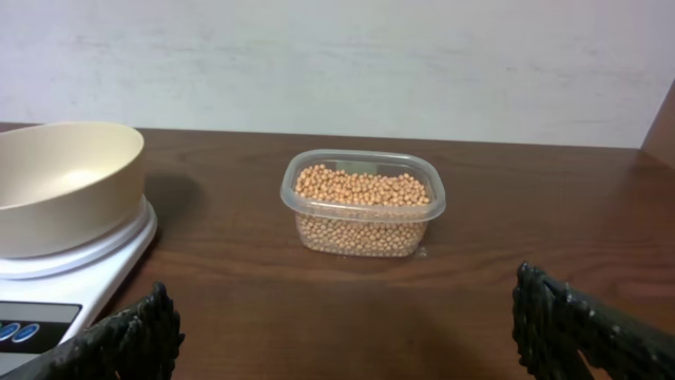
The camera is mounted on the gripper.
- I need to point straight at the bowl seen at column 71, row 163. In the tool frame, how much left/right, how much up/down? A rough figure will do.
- Left 0.29 m, down 0.06 m.
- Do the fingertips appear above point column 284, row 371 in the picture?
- Yes.
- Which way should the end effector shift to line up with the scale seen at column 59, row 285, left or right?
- Left.
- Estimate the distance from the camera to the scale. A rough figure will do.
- Roughly 0.28 m.
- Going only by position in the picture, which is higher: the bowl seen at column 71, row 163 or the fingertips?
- The bowl seen at column 71, row 163.
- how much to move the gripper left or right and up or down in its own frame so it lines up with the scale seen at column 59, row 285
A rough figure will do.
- Left 0.23 m, down 0.12 m.
